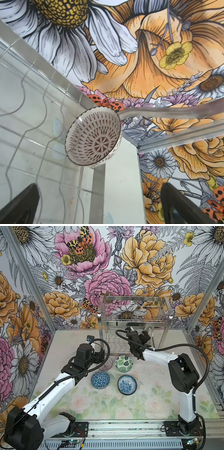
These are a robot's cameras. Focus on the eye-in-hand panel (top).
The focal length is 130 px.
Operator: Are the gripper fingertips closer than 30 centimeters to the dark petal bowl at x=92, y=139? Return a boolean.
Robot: True
